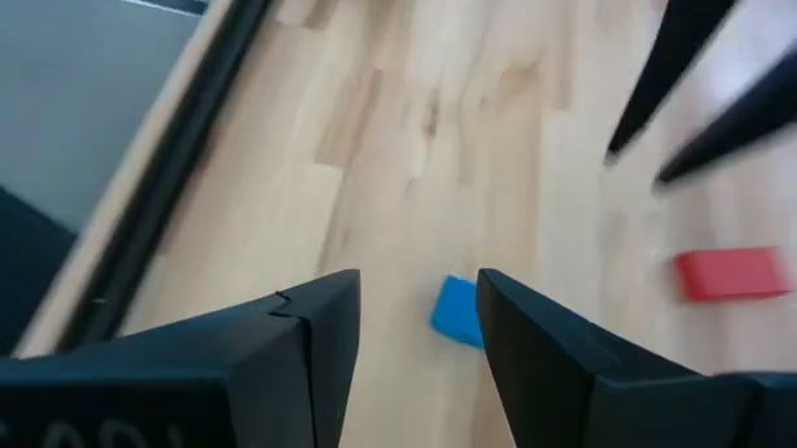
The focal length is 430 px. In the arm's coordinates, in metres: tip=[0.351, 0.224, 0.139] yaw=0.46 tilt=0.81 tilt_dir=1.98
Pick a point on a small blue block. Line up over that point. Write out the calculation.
Small blue block: pixel (457, 323)
Where the gripper would land: (384, 365)
Gap right in the picture ≈ 0.042 m
Gap up in the picture ≈ 0.023 m
Picture right, in the arm's axes = (cos(yaw), sin(yaw)) = (cos(0.46), sin(0.46)) = (0.896, 0.444)
Picture up, in the arm's axes = (-sin(yaw), cos(yaw)) = (-0.444, 0.896)
Move = gap right * picture right + gap up * picture up = 0.042 * (0.896, 0.444) + 0.023 * (-0.444, 0.896) = (0.027, 0.039) m
Goal = tip + move = (0.351, 0.224) + (0.027, 0.039) = (0.378, 0.263) m
Distance to move = sqrt(0.027^2 + 0.039^2) = 0.047 m
Lined up to begin with (within 0.02 m)? 0.047 >= 0.02, so no
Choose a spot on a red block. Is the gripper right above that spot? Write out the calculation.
Red block: pixel (722, 272)
Where the gripper would land: (384, 365)
Gap right in the picture ≈ 0.216 m
Gap up in the picture ≈ 0.057 m
Picture right, in the arm's axes = (cos(yaw), sin(yaw)) = (cos(0.46), sin(0.46)) = (0.896, 0.444)
Picture up, in the arm's axes = (-sin(yaw), cos(yaw)) = (-0.444, 0.896)
Move = gap right * picture right + gap up * picture up = 0.216 * (0.896, 0.444) + 0.057 * (-0.444, 0.896) = (0.168, 0.147) m
Goal = tip + move = (0.351, 0.224) + (0.168, 0.147) = (0.519, 0.371) m
Distance to move = sqrt(0.168^2 + 0.147^2) = 0.223 m
Lined up (within 0.02 m)? 0.223 >= 0.02, so no
